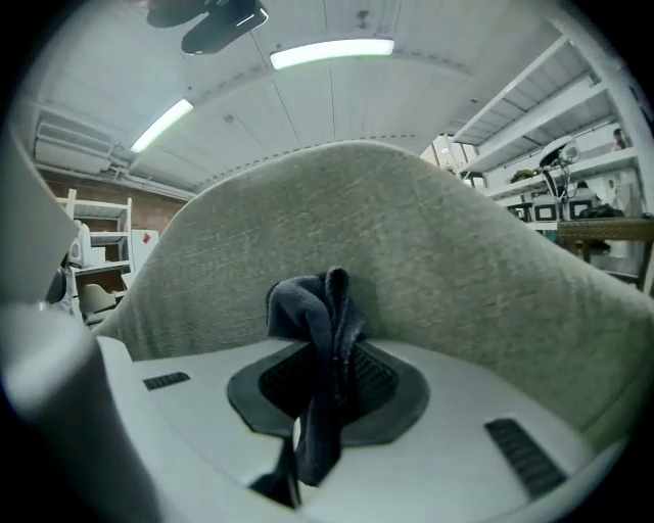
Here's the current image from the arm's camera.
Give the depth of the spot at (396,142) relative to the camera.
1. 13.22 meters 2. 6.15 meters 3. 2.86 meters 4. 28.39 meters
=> 3. 2.86 meters
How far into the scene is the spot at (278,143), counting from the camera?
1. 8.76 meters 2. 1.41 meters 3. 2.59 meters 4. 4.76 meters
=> 3. 2.59 meters
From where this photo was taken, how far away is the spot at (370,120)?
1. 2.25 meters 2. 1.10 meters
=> 1. 2.25 meters
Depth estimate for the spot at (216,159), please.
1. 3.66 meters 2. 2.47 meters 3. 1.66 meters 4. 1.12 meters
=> 2. 2.47 meters
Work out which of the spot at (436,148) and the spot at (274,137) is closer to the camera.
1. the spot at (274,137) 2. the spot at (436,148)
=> 1. the spot at (274,137)
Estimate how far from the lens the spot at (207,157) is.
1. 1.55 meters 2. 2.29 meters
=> 2. 2.29 meters
